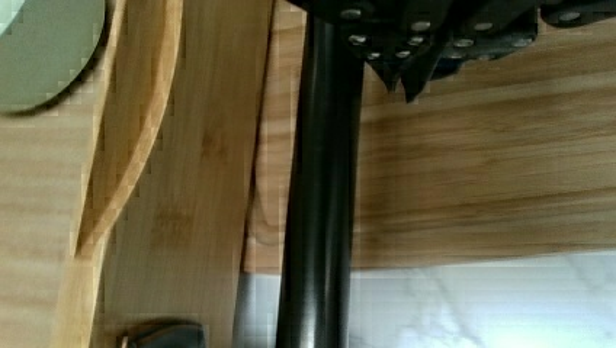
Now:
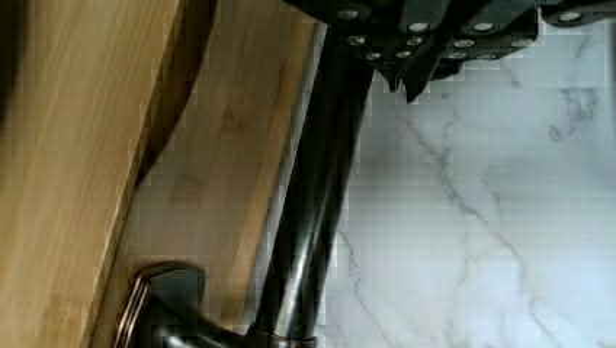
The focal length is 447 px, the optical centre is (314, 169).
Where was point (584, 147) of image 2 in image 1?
hidden
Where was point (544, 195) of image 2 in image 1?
hidden
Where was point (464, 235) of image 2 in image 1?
hidden
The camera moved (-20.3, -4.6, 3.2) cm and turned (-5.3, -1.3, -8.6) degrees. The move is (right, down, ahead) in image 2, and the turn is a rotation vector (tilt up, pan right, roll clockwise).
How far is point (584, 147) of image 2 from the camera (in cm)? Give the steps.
Match in image 1: hidden, so can't triangulate
Depth ≈ 22.3 cm
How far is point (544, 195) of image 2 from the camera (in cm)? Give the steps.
Match in image 1: hidden, so can't triangulate
Depth ≈ 22.4 cm
